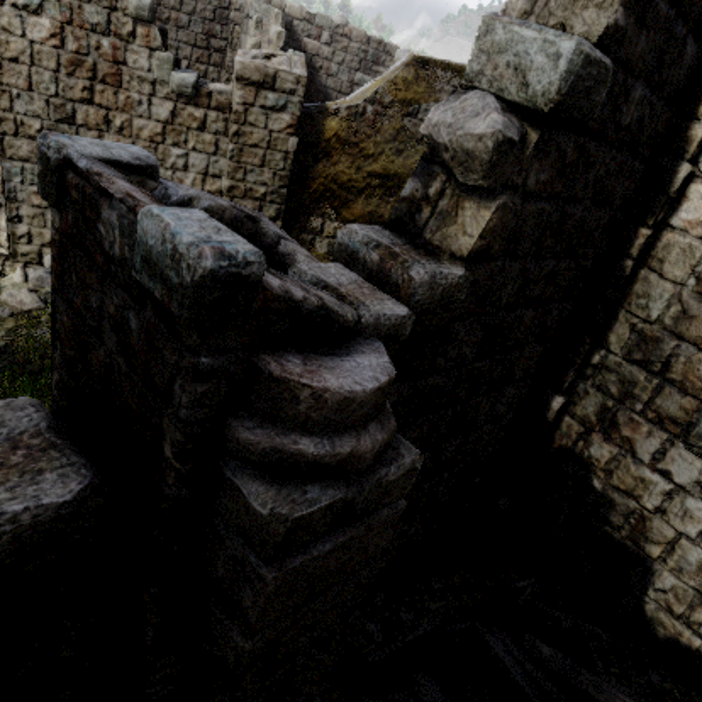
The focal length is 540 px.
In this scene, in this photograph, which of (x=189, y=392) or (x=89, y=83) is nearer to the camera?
(x=189, y=392)

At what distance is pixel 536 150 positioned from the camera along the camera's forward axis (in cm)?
366

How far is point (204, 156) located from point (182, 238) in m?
10.8

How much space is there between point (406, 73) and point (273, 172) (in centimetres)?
341

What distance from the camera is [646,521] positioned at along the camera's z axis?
5.95 m

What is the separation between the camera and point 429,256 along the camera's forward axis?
365 cm

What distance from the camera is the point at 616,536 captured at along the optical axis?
20.4 feet

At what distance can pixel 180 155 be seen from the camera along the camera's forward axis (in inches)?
464

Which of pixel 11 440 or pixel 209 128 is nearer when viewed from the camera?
pixel 11 440

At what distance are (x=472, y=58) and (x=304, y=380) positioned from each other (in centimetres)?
270

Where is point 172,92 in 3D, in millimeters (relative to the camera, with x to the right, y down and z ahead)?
(-3365, -4879, 11208)

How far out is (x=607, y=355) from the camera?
6.08 m

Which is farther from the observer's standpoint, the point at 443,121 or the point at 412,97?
the point at 412,97

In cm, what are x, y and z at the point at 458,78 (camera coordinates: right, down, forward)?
(237, -578, 1213)

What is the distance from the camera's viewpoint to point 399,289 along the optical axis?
11.1ft

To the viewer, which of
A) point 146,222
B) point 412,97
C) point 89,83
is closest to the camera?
point 146,222

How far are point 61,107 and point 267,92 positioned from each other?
3810 millimetres

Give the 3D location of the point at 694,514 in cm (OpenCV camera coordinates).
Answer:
(380, 181, 559)

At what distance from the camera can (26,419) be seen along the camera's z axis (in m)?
2.62

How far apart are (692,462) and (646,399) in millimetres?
818

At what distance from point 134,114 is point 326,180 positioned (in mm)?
3905

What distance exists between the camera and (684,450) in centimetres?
559

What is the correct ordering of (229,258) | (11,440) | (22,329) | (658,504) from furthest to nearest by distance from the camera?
(22,329)
(658,504)
(11,440)
(229,258)
